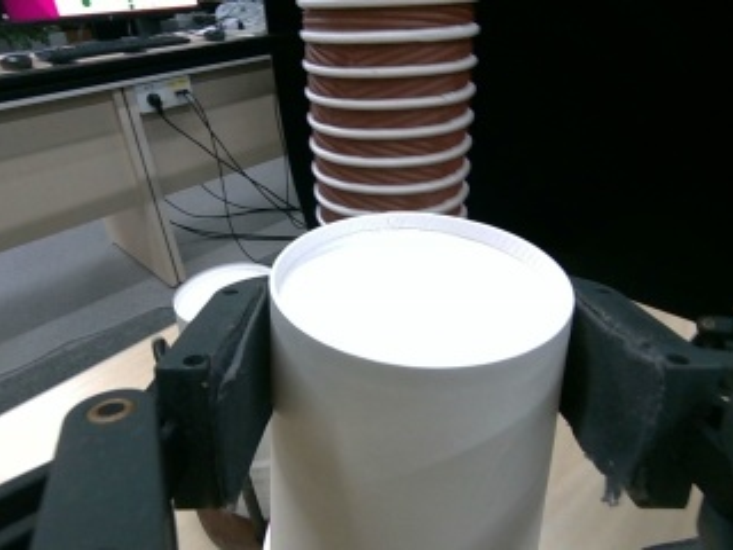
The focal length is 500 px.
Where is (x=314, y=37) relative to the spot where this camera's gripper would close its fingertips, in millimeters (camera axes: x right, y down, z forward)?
(-34, -116, 114)

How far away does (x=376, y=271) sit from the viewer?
9.3 cm

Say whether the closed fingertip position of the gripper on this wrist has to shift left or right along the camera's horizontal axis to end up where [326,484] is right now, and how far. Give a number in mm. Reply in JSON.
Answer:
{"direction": "left", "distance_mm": 17}

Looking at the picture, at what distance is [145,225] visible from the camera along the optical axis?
1.637 metres

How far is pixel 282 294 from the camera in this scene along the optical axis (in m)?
0.085

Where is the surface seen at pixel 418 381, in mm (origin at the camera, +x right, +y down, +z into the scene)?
(7, 15, 70)

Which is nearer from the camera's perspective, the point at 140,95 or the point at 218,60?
the point at 218,60

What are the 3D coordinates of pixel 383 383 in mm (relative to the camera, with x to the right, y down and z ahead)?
(2, 16, 71)

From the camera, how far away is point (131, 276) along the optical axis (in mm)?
1822

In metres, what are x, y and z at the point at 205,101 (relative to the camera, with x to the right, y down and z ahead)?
(-0.501, -0.537, 1.546)

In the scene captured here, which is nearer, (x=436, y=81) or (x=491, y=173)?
(x=436, y=81)

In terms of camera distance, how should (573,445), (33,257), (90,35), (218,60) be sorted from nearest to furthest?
1. (573,445)
2. (218,60)
3. (90,35)
4. (33,257)

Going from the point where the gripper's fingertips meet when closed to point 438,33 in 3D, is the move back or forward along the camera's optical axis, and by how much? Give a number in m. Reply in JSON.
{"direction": "forward", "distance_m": 0.100}

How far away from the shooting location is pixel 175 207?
216.0cm

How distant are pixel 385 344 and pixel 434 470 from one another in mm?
21

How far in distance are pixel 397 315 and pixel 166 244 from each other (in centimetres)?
168.8

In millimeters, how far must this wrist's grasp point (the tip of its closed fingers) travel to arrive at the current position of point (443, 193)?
155

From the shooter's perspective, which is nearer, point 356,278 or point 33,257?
point 356,278

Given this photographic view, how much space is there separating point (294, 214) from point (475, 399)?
204.8 centimetres

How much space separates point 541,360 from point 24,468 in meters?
0.395

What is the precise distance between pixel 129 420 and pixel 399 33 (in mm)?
196

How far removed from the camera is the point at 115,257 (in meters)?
1.952

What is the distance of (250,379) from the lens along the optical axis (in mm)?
81

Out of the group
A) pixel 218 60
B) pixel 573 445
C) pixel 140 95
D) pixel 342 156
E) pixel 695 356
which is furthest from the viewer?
pixel 140 95

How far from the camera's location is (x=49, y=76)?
860 millimetres

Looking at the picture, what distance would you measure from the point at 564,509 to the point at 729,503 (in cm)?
26.8

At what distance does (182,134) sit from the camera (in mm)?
1529
